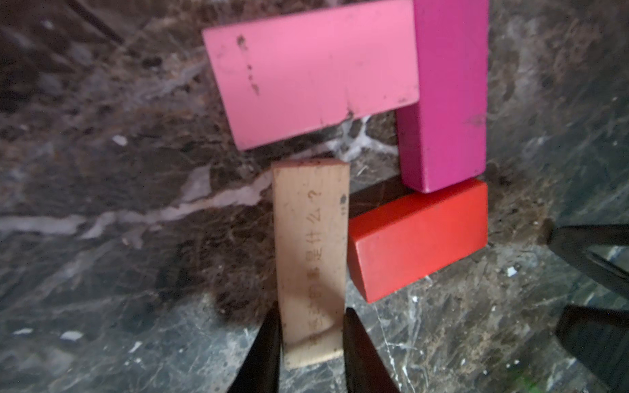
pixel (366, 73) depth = 2.7 inches
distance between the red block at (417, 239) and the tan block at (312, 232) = 1.7 inches
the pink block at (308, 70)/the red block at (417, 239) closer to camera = The pink block
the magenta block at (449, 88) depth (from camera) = 3.0 inches
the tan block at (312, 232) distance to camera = 3.0 inches
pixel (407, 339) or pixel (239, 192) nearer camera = Pixel (239, 192)
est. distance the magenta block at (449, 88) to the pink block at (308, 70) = 1.9 inches
